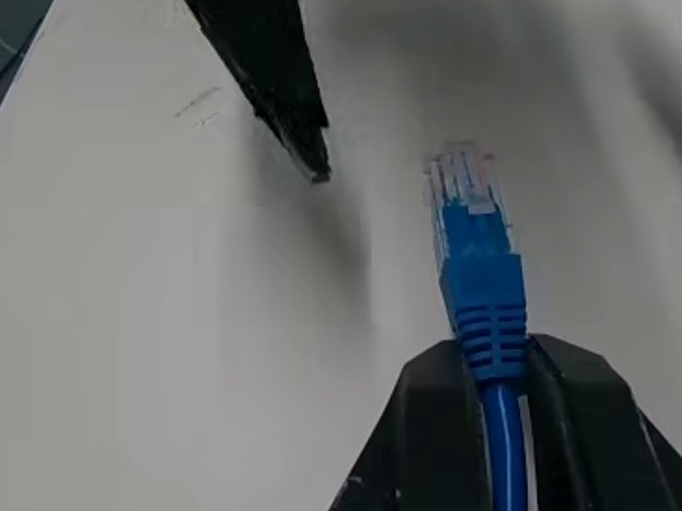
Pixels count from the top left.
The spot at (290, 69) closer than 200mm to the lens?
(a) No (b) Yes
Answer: (b) Yes
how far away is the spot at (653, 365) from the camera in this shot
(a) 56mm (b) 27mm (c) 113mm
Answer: (c) 113mm
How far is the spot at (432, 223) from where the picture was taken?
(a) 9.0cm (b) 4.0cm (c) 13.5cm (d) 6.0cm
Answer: (c) 13.5cm
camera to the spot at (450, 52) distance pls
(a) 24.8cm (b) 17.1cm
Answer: (b) 17.1cm
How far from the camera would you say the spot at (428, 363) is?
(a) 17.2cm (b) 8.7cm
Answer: (b) 8.7cm
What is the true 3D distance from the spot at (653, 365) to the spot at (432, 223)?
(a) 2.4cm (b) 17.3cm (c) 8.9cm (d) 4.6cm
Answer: (d) 4.6cm
